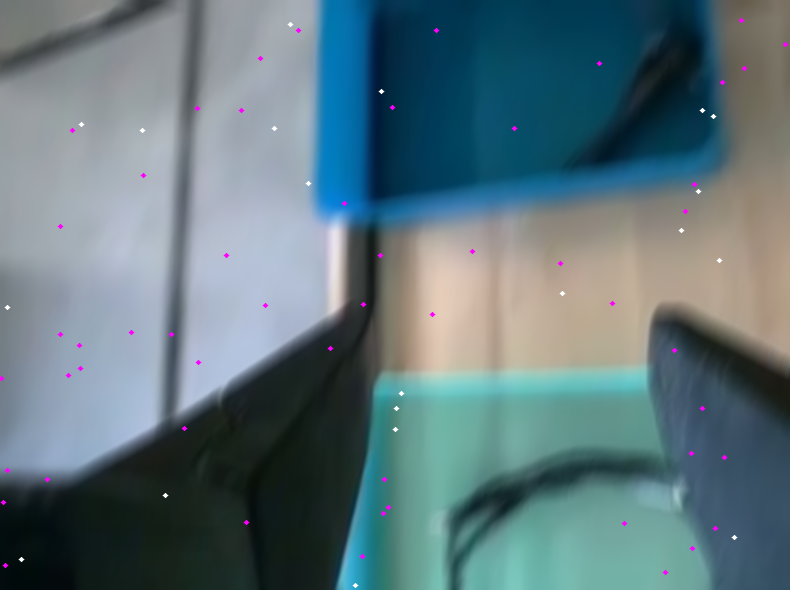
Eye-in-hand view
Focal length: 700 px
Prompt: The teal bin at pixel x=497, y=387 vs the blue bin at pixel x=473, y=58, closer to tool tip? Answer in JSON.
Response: {"value": "teal bin"}

